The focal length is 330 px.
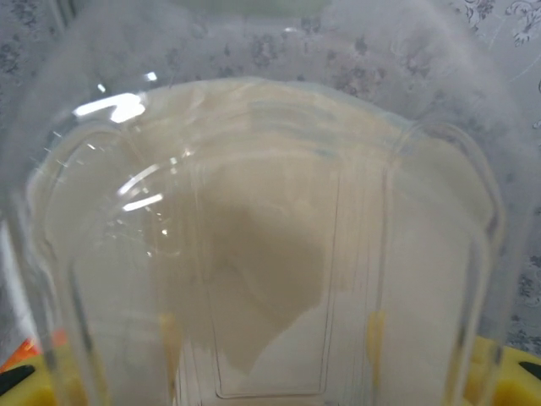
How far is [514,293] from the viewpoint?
0.342m

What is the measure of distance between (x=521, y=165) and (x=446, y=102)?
0.265 ft

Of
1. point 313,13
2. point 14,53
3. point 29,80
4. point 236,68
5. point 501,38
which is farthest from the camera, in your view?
point 29,80

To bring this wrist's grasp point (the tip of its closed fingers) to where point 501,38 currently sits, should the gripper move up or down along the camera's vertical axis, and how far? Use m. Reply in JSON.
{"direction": "up", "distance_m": 0.156}

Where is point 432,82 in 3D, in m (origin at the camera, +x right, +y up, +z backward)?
(0.139, 0.105, -0.284)

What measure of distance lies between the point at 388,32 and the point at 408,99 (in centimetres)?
6.1

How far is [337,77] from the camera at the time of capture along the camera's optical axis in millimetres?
339

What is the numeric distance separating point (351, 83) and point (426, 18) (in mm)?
88

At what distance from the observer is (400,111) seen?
315mm

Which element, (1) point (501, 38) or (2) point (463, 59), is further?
(2) point (463, 59)

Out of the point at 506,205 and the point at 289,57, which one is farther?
the point at 289,57

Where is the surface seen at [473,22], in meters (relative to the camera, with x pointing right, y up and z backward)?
(0.151, 0.135, -0.244)

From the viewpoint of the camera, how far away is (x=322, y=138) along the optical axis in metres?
0.287

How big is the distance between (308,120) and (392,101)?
0.090 m

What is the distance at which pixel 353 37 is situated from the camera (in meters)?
0.306

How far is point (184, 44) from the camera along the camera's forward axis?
461mm

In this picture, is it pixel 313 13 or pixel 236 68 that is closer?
pixel 313 13

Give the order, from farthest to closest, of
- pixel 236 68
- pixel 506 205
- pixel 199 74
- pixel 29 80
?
1. pixel 29 80
2. pixel 199 74
3. pixel 236 68
4. pixel 506 205

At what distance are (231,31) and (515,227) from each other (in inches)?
14.51

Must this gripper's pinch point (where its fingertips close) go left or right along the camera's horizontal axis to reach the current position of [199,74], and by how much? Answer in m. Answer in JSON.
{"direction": "left", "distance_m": 0.106}

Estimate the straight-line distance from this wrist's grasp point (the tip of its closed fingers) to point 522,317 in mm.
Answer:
381

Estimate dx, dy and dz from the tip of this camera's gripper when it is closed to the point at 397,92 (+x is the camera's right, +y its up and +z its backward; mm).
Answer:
(117, 139, -214)

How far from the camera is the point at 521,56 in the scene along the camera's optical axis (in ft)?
0.778

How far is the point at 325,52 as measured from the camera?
0.333m

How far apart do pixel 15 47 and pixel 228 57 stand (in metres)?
0.418

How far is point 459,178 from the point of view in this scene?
11.50 inches

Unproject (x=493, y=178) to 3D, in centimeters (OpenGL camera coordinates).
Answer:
(19.5, 2.2, -28.8)
